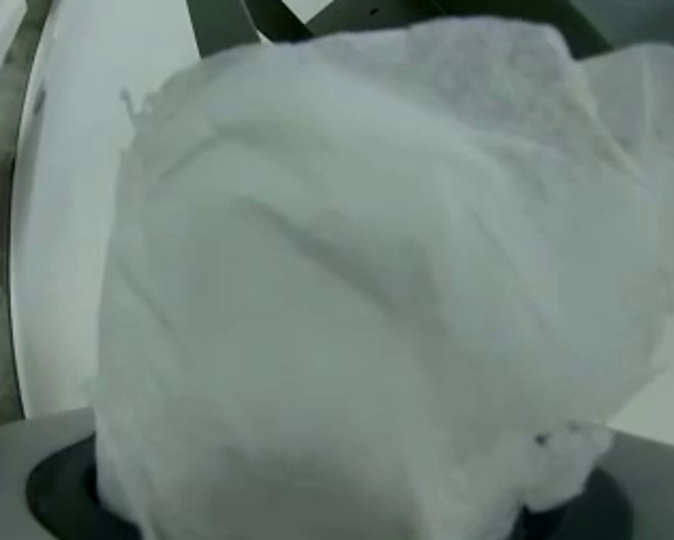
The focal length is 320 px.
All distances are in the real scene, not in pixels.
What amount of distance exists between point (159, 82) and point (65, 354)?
374 mm

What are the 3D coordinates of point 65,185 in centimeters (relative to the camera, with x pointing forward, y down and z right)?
(37.1, -11.5, -39.6)

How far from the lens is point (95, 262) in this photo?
0.302 m

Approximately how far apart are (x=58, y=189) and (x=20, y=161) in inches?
21.66

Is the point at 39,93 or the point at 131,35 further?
the point at 39,93

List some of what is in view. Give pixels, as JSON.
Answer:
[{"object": "white toilet paper roll", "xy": [379, 352]}]

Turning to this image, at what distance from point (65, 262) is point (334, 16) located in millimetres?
447

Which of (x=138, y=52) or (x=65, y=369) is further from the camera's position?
(x=65, y=369)

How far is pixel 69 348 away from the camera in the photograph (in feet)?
1.134

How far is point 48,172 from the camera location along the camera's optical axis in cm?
43.6

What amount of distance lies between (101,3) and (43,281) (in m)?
0.523

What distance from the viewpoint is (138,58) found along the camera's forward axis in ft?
0.906

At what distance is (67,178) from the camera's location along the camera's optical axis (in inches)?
14.48

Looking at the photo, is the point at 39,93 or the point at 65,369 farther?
the point at 39,93

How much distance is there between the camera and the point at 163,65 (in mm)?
245

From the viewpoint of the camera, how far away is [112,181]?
0.933 ft

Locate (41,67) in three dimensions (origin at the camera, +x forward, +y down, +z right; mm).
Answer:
(646, -597, -904)

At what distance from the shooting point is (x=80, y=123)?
0.359 meters
